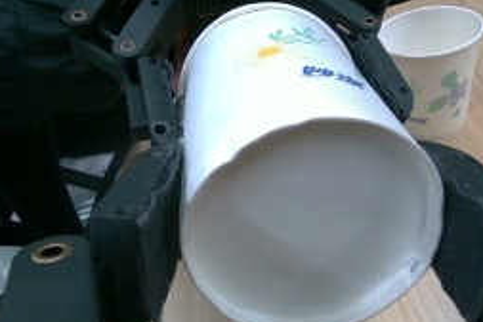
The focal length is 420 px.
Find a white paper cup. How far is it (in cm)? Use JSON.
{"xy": [312, 208], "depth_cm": 7.9}
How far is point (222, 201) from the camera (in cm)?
7.6
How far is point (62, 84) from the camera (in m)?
0.277
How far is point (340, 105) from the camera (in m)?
0.074
